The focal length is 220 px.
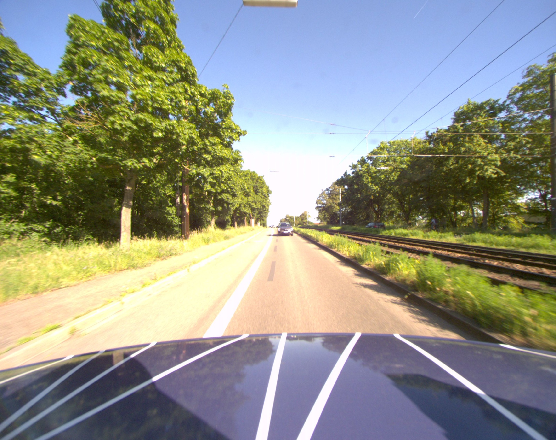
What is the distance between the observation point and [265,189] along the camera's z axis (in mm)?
42623

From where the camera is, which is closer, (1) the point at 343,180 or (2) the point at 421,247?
(2) the point at 421,247

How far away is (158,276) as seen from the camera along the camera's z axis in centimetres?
677

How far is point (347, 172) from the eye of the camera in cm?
4724

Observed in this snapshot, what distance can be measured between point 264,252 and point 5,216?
448 inches

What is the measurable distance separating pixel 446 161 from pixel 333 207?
43.7 metres

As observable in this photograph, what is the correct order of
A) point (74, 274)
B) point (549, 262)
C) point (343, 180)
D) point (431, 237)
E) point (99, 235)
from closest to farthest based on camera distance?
1. point (74, 274)
2. point (549, 262)
3. point (99, 235)
4. point (431, 237)
5. point (343, 180)

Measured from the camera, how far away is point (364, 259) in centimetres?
699

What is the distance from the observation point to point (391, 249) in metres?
11.5

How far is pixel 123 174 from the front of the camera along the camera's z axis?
895 cm

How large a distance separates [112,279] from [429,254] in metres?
11.5

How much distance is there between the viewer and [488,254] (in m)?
9.35

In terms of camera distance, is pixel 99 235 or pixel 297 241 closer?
pixel 99 235

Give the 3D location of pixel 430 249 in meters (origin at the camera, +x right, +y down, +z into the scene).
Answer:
(8.03, 1.52, 11.12)

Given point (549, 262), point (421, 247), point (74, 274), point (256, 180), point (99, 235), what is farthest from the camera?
point (256, 180)

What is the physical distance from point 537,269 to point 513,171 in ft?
47.8

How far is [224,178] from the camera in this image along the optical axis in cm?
926

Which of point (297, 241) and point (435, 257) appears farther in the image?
point (297, 241)

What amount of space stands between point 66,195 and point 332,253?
41.2 ft

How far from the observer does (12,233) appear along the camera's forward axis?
960 cm

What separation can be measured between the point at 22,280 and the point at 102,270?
1.74 metres

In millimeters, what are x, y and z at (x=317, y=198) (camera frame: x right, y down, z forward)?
(12313, -6645, 67107)

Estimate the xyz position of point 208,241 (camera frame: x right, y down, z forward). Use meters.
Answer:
(-4.84, 1.54, 15.47)
